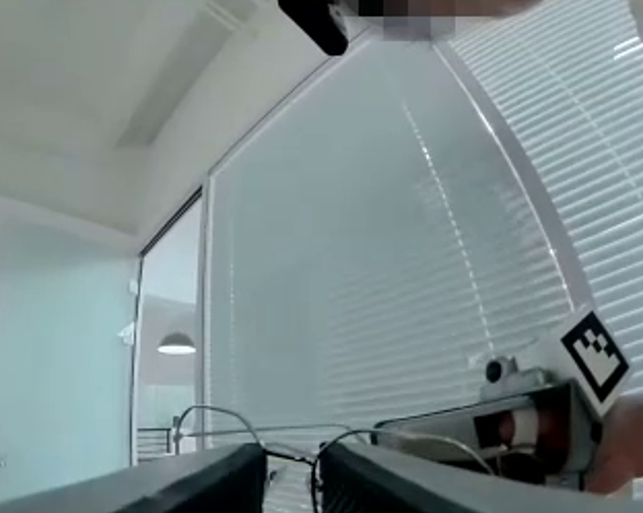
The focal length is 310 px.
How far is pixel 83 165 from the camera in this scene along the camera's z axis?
1.998 meters

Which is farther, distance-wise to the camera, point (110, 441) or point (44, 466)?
point (110, 441)

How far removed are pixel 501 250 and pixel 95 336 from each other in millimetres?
2025

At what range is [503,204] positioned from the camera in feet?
1.849

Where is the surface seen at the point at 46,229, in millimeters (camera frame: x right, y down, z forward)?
(-1734, -228, 1571)

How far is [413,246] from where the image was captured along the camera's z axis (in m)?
0.667

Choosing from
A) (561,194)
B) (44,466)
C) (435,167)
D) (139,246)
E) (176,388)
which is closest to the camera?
(561,194)

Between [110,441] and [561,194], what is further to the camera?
[110,441]

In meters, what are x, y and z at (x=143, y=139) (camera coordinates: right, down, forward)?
(-1.568, -1.100, 2.502)

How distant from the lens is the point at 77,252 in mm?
1682

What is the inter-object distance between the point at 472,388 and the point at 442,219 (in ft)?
1.120

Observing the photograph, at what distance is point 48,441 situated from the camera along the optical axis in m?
1.089

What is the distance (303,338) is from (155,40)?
2.344 metres

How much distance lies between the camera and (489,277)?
21.38 inches

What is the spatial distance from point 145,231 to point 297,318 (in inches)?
66.86

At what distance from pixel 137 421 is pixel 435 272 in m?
1.841

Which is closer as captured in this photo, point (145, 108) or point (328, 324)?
point (328, 324)

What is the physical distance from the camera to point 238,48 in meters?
1.841

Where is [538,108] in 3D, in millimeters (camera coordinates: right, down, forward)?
(444, -314, 558)

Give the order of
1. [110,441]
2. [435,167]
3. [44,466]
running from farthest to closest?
[110,441] → [44,466] → [435,167]

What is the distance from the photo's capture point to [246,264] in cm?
105.6

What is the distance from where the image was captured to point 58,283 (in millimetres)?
1510

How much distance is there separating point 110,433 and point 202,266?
1194 mm
